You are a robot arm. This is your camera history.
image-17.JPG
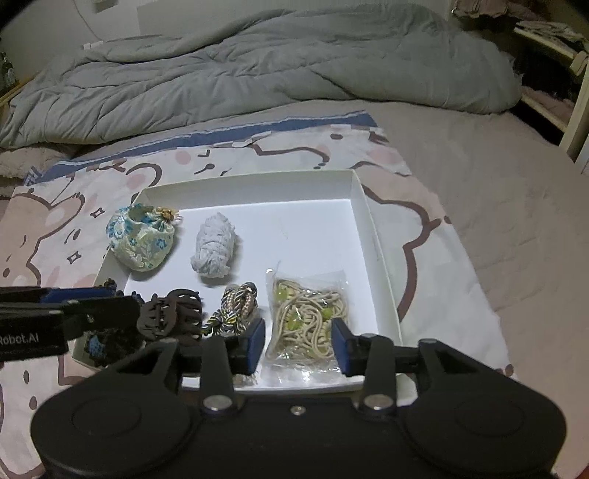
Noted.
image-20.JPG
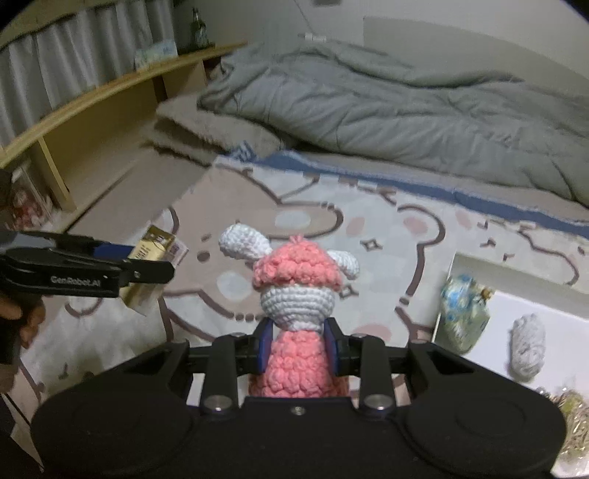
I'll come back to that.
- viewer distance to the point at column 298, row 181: 56 cm
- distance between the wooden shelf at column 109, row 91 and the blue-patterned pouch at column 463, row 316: 95 cm
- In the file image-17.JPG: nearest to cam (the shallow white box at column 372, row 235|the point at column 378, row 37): the shallow white box at column 372, row 235
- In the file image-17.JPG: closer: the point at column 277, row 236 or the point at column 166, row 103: the point at column 277, row 236
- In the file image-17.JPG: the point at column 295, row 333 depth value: 23 cm
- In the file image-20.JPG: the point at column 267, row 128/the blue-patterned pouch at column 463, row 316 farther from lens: the point at column 267, row 128
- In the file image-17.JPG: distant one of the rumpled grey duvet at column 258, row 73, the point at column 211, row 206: the rumpled grey duvet at column 258, row 73
